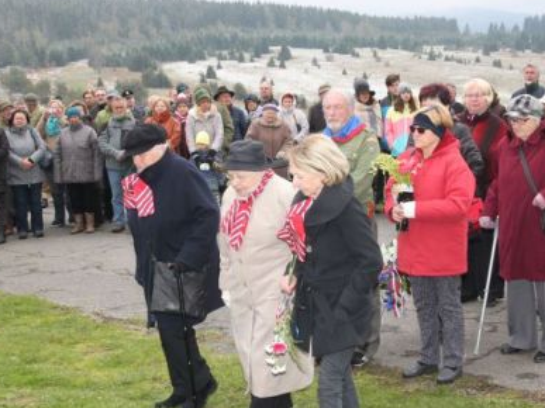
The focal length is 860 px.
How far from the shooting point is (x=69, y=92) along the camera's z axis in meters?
50.9

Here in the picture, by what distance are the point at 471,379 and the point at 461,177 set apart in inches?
61.7

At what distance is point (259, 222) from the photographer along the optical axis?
5.22 metres

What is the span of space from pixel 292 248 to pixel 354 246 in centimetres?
40

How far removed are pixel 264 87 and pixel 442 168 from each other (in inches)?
386

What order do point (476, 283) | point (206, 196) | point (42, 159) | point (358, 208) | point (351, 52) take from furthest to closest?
1. point (351, 52)
2. point (42, 159)
3. point (476, 283)
4. point (206, 196)
5. point (358, 208)

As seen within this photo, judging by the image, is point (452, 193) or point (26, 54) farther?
point (26, 54)

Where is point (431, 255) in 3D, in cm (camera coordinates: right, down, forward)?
(117, 38, 626)

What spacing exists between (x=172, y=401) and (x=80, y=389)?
3.16 ft

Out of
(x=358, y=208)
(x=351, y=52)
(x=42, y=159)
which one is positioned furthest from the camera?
(x=351, y=52)

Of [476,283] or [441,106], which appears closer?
[441,106]

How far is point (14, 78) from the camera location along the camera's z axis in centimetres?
5883

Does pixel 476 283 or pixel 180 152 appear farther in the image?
pixel 180 152

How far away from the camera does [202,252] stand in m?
5.66

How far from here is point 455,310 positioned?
6.40m

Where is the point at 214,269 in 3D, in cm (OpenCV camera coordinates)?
(-39, 44, 583)

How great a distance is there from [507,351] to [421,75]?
4691 centimetres

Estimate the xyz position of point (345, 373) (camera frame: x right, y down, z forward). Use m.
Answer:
(0.42, 0.96, 4.85)

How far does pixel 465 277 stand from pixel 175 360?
3.71 m

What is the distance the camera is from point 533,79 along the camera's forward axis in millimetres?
9318

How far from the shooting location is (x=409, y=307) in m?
8.79

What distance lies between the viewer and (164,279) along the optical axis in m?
5.62

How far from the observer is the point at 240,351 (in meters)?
5.50
